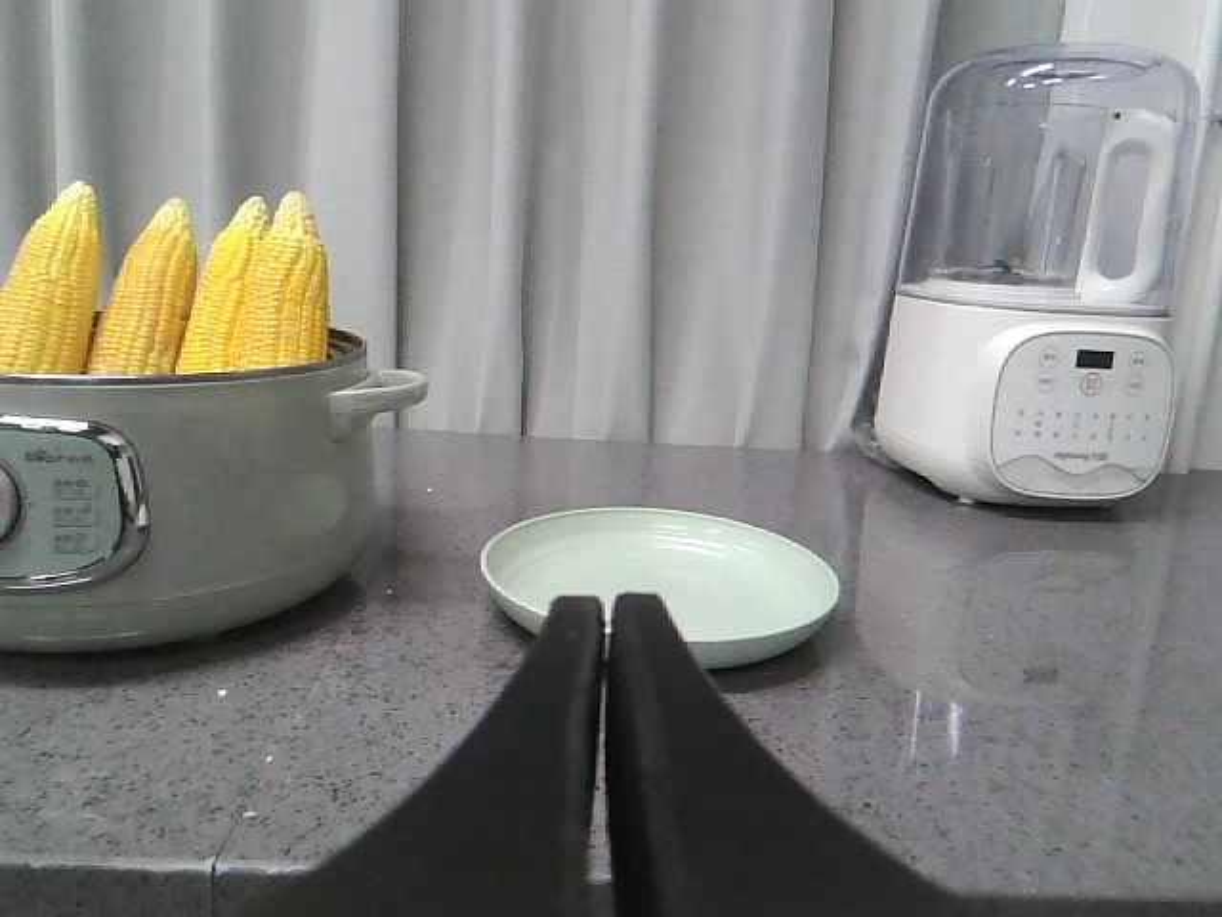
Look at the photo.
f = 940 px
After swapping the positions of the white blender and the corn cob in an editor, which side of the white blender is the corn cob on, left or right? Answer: right
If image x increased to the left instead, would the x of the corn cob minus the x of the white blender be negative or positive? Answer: positive
